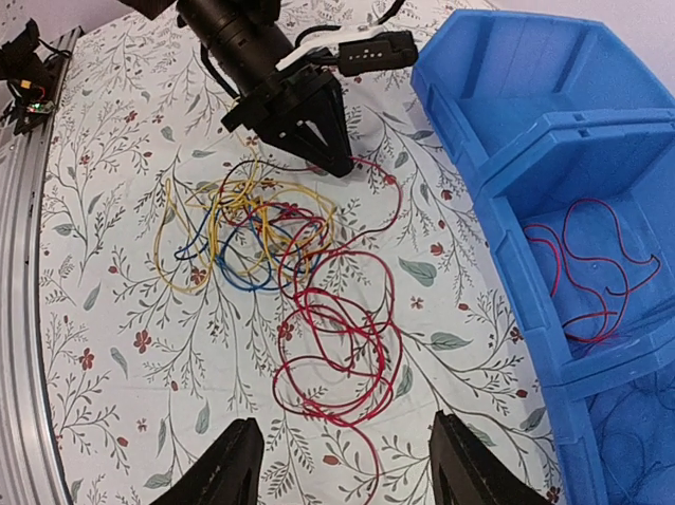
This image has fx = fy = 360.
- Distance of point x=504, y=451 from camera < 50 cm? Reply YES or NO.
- YES
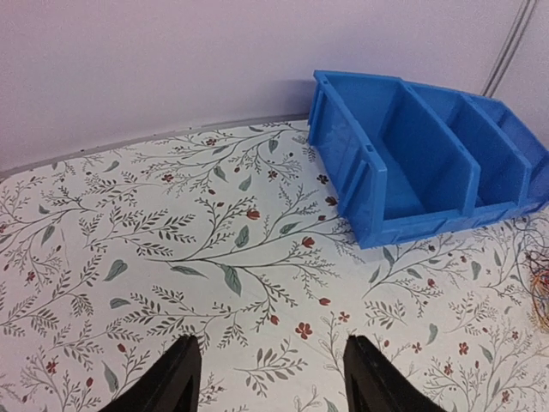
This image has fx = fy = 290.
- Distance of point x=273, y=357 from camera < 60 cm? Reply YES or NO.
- YES
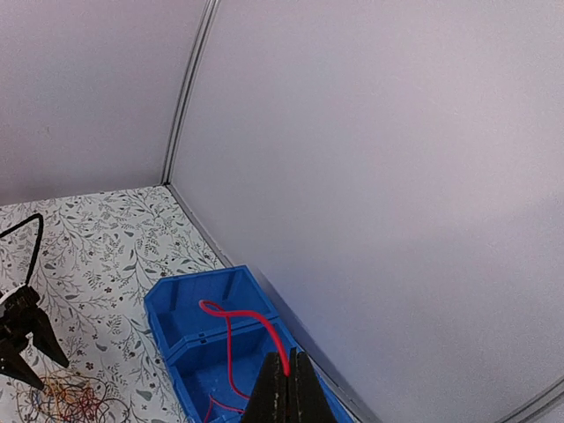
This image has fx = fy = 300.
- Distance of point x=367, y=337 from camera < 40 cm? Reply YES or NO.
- NO
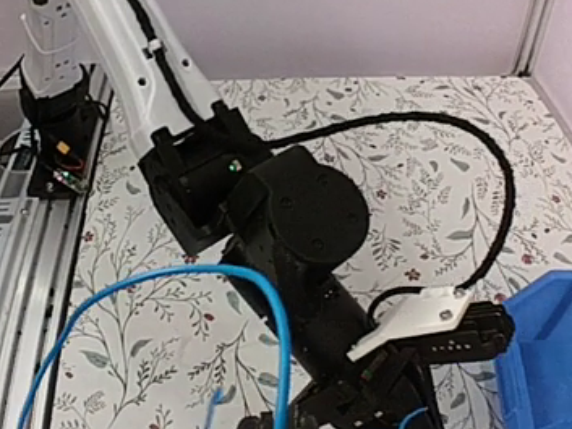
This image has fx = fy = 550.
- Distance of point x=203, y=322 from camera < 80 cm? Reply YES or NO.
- YES
